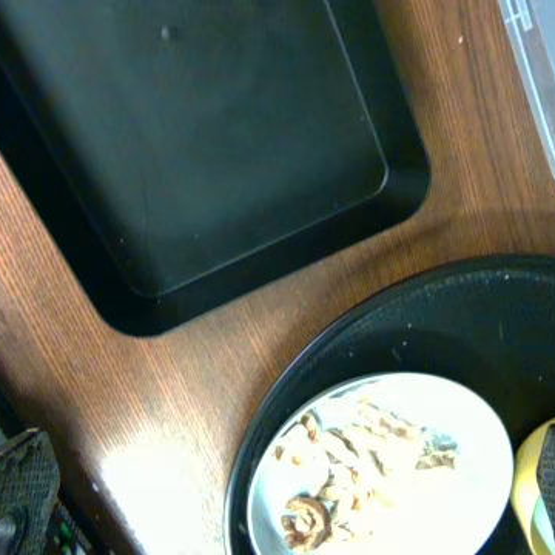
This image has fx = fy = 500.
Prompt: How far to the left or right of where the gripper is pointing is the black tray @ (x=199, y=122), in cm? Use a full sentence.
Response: I need to move sideways to line up with the black tray @ (x=199, y=122), and the move is 5.6 cm to the left.

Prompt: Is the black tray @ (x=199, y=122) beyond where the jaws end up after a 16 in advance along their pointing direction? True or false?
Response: False

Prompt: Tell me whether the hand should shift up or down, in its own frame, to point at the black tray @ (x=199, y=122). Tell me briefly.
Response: Go up.

